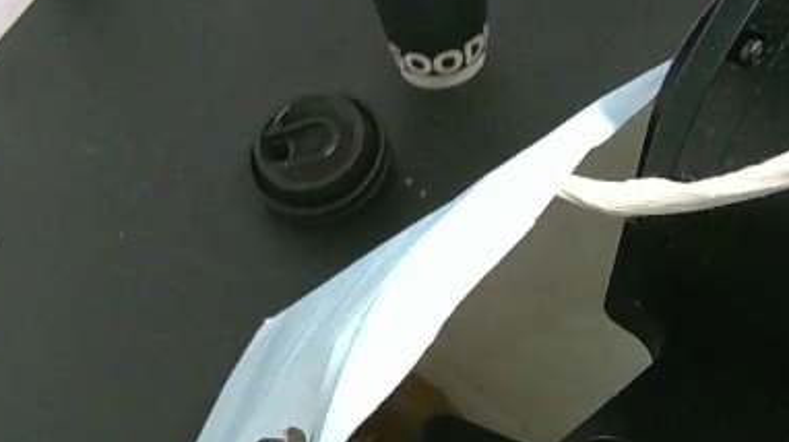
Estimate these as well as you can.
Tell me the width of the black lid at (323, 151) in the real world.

~8.0 centimetres

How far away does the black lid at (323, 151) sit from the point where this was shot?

~49.1 centimetres

